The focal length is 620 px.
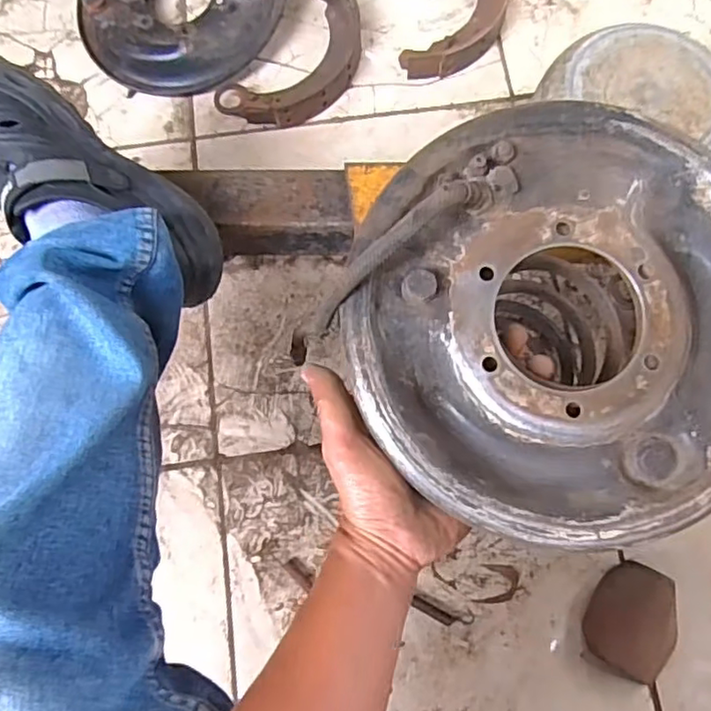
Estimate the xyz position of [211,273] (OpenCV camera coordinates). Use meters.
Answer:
(-0.125, -0.071, 0.538)

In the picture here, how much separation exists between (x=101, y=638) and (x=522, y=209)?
1.101 ft

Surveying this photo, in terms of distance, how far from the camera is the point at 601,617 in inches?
24.01

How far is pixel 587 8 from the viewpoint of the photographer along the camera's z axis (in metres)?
0.802

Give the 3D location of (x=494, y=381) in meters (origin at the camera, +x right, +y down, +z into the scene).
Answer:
(0.085, 0.016, 0.376)

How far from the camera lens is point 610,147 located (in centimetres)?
39.2

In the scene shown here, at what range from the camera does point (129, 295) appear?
478 millimetres

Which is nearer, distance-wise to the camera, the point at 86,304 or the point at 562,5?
the point at 86,304

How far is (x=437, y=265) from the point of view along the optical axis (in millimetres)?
386

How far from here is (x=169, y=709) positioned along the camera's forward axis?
0.310 meters

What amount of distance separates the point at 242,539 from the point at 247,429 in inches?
4.55

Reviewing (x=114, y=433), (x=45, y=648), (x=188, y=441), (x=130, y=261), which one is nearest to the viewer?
(x=45, y=648)

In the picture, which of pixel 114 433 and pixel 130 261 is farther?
pixel 130 261

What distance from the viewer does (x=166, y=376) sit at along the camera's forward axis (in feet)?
2.265

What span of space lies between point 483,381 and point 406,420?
5.3 centimetres

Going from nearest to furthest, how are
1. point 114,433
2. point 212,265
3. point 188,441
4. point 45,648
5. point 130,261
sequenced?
point 45,648 → point 114,433 → point 130,261 → point 212,265 → point 188,441

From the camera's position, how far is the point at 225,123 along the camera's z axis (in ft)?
2.520

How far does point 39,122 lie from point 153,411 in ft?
0.819

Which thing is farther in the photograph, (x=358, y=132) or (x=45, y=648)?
(x=358, y=132)

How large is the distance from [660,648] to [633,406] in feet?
1.181

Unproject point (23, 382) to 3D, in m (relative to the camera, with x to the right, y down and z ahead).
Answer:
(-0.208, 0.017, 0.387)

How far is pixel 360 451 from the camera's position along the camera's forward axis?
365mm

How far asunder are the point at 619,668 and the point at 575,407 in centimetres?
37.2
